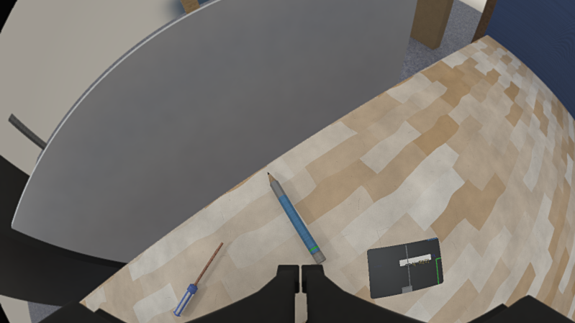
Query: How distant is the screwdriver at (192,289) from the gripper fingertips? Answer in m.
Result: Measured at the fingertips, my distance to the screwdriver at (192,289) is 0.176 m.
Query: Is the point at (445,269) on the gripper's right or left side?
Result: Measured against the claw, the point at (445,269) lies right.
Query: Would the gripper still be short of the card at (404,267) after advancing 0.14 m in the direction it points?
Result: No.
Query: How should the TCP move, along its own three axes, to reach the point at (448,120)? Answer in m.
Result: Seen from the gripper's frame, the fingertips reach the point at (448,120) by moving 0.226 m to the right, 0.118 m up and 0.162 m forward.
